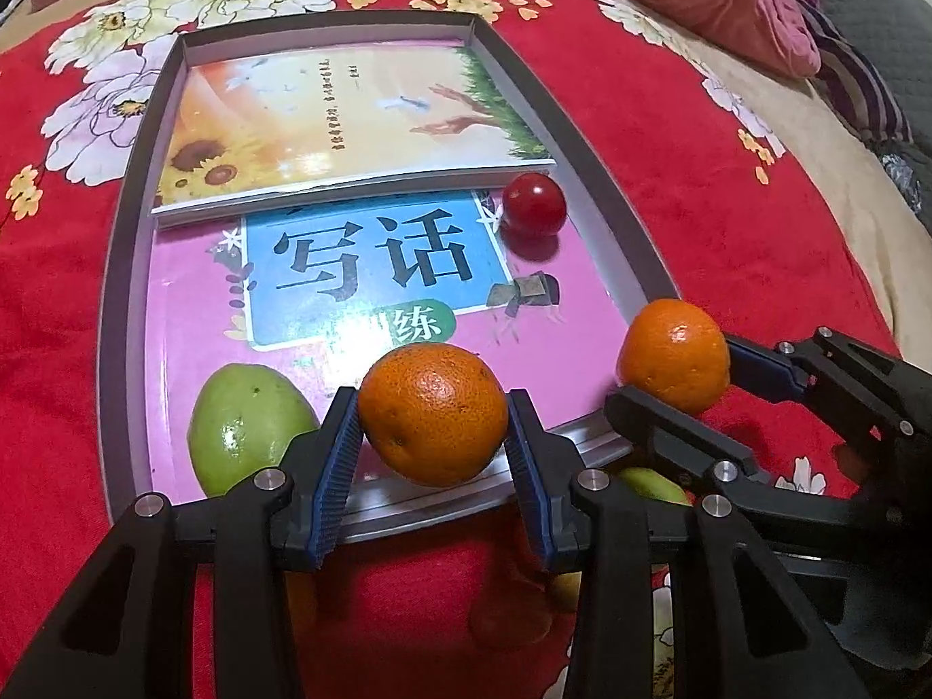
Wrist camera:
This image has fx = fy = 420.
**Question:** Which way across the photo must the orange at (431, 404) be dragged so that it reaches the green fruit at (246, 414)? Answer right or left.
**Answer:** left

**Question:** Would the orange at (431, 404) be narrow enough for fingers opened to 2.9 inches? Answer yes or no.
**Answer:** Yes

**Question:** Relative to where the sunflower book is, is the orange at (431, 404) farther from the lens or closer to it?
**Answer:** closer

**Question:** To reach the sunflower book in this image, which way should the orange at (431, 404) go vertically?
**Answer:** up

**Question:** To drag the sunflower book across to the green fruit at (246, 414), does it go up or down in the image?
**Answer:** down

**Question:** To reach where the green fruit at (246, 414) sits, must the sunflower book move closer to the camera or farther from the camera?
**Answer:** closer

